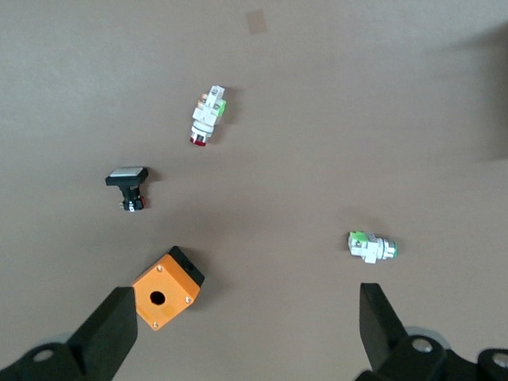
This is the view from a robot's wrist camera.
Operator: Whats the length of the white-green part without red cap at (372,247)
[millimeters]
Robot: 69
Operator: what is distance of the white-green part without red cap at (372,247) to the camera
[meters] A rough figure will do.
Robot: 0.51
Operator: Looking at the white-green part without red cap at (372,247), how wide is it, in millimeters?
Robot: 37
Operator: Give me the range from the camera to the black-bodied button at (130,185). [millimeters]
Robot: 524
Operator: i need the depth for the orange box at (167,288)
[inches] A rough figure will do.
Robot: 20
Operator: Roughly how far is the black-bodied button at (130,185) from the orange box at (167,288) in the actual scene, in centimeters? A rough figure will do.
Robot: 15
